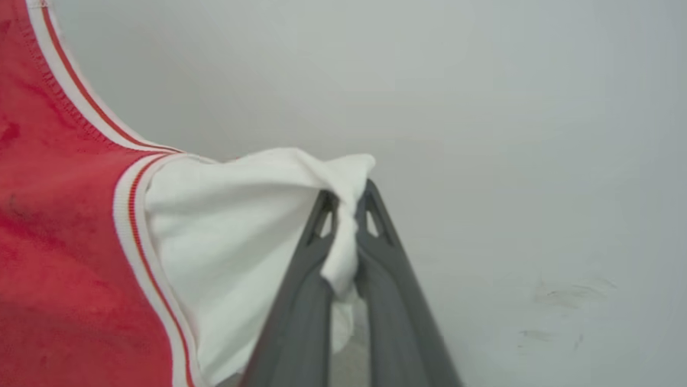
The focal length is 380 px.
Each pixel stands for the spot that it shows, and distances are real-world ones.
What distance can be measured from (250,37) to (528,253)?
0.415 m

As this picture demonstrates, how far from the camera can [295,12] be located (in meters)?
0.388

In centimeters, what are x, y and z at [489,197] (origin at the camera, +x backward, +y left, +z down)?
(-43.6, -17.1, 0.4)

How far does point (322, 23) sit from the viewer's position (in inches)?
15.30

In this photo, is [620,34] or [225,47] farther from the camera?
[225,47]

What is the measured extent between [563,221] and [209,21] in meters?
0.473

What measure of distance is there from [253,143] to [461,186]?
0.266 meters

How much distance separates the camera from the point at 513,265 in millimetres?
458

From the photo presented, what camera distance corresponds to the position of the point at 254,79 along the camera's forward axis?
1.430ft

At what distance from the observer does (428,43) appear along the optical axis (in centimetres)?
37.6

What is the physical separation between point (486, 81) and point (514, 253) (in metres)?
0.211

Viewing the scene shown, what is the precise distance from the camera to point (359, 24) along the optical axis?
0.381 m

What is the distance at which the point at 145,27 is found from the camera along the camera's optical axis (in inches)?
17.21

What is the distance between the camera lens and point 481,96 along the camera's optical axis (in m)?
0.394

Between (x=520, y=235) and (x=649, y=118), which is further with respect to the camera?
(x=520, y=235)

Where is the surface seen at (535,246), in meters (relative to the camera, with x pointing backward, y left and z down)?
(-0.445, -0.229, 0.063)

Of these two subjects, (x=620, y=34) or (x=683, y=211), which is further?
(x=683, y=211)

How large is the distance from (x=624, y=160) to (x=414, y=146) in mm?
229

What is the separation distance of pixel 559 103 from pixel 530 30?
84 mm

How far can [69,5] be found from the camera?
0.446m

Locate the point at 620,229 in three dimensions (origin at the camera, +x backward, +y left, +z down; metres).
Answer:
(-0.438, -0.331, 0.043)
